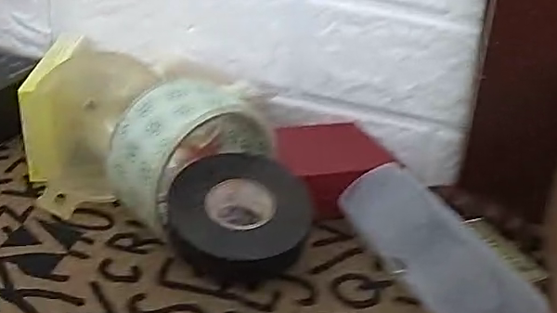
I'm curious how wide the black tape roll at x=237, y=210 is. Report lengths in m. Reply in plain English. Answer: The black tape roll at x=237, y=210 measures 0.077 m across.
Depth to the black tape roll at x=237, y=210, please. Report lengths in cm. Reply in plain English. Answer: In camera coordinates, the black tape roll at x=237, y=210 has a depth of 37.2 cm.
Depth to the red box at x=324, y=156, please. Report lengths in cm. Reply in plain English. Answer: Measured from the camera, the red box at x=324, y=156 is 43.4 cm away.
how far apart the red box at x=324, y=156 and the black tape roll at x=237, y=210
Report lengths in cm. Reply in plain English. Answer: Between the red box at x=324, y=156 and the black tape roll at x=237, y=210, the distance is 8.7 cm.
